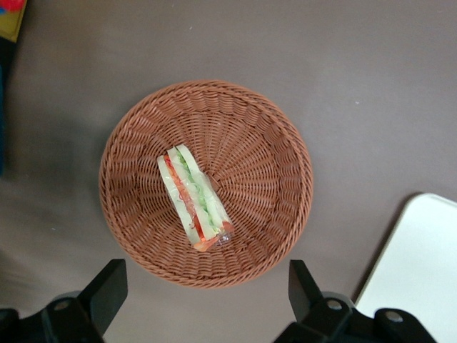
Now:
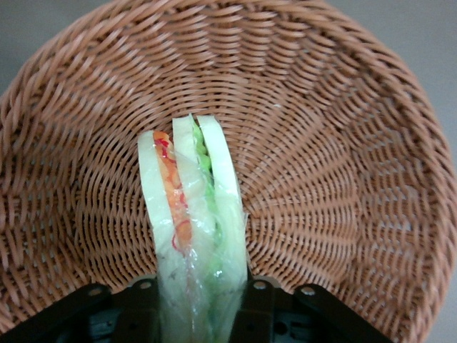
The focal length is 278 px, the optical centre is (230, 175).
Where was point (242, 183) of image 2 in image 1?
[212, 165]
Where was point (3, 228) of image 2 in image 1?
[115, 210]
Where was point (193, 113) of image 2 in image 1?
[180, 139]
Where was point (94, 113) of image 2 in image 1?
[136, 151]
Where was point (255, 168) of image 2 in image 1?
[217, 156]
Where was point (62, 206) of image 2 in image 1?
[134, 196]
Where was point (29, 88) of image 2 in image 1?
[112, 151]
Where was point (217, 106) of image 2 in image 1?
[190, 133]
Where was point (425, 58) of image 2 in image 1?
[292, 75]
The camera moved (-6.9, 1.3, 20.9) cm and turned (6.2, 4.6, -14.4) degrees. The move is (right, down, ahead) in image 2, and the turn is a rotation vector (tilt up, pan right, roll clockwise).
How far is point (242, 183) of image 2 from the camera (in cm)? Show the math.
Match in image 1: (212, 165)
Lens distortion: small
Without the rotation = (212, 165) rotated by (-6.2, -4.6, 14.4) degrees = (189, 188)
Shift in x = 189 − 242 = -53 px
Pixels from centre = 189 − 230 = -41 px
Depth = (focal length × move right − pixels from centre × move ahead) / shift = (278 × (-6.9) − (-41) × 20.9) / (-53) = (-1918.2 − (-856.9)) / (-53) = -1061.3 / (-53) = 20.0 cm
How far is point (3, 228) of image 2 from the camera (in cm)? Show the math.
Match in image 1: (115, 210)
Lens distortion: small
Without the rotation = (115, 210) rotated by (-6.2, -4.6, 14.4) degrees = (77, 208)
Shift in x = 77 − 3 = 74 px
Pixels from centre = 77 − 230 = -153 px
Depth = (focal length × move right − pixels from centre × move ahead) / shift = (278 × (-6.9) − (-153) × 20.9) / 74 = (-1918.2 − (-3197.7)) / 74 = 1279.5 / 74 = 17.3 cm
